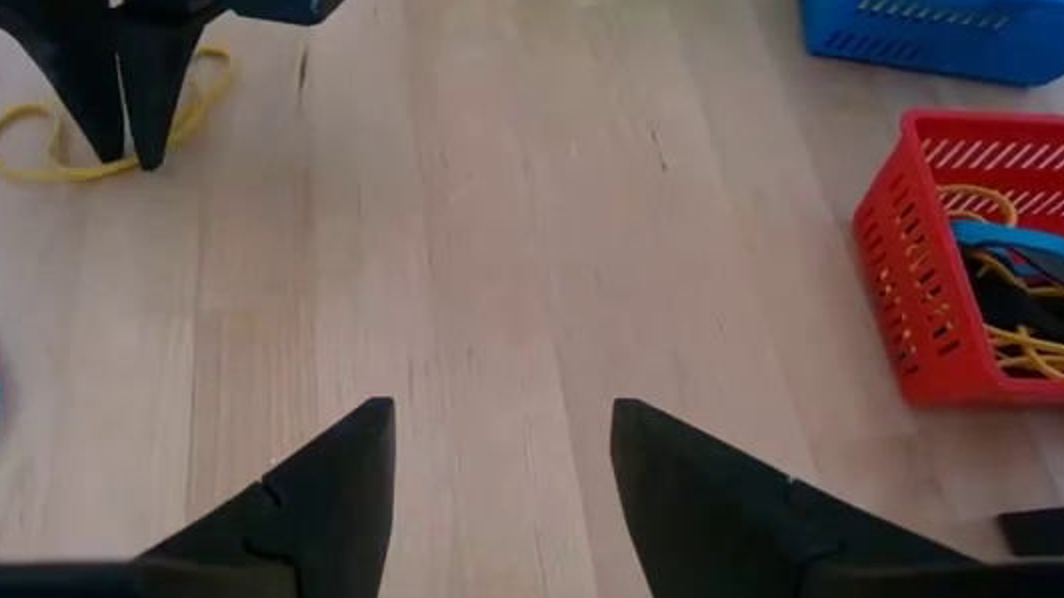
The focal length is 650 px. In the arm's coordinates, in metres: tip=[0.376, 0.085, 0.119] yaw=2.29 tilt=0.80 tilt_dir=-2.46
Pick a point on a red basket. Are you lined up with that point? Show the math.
Red basket: pixel (1011, 153)
Going straight down, the gripper lands at: (465, 527)
Offset right in the image: about 0.222 m
Offset up in the image: about 0.142 m
Image right, in the arm's axes = (cos(yaw), sin(yaw)) = (cos(2.29), sin(2.29)) = (-0.659, 0.752)
Image up, in the arm's axes = (-sin(yaw), cos(yaw)) = (-0.752, -0.659)
Move = offset right * image right + offset up * image up = 0.222 * (-0.659, 0.752) + 0.142 * (-0.752, -0.659) = (-0.253, 0.073) m
Target = tip + move = (0.376, 0.085) + (-0.253, 0.073) = (0.123, 0.158) m
Length of the move = sqrt((-0.253)^2 + 0.073^2) = 0.263 m
Lined up (within 0.02 m)? 0.263 >= 0.02, so no
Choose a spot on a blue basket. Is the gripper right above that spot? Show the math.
Blue basket: pixel (985, 31)
Going straight down, the gripper lands at: (465, 527)
Offset right in the image: about 0.245 m
Offset up in the image: about 0.222 m
Image right, in the arm's axes = (cos(yaw), sin(yaw)) = (cos(2.29), sin(2.29)) = (-0.659, 0.752)
Image up, in the arm's axes = (-sin(yaw), cos(yaw)) = (-0.752, -0.659)
Move = offset right * image right + offset up * image up = 0.245 * (-0.659, 0.752) + 0.222 * (-0.752, -0.659) = (-0.328, 0.038) m
Target = tip + move = (0.376, 0.085) + (-0.328, 0.038) = (0.048, 0.123) m
Length of the move = sqrt((-0.328)^2 + 0.038^2) = 0.330 m
Lined up (within 0.02 m)? 0.330 >= 0.02, so no
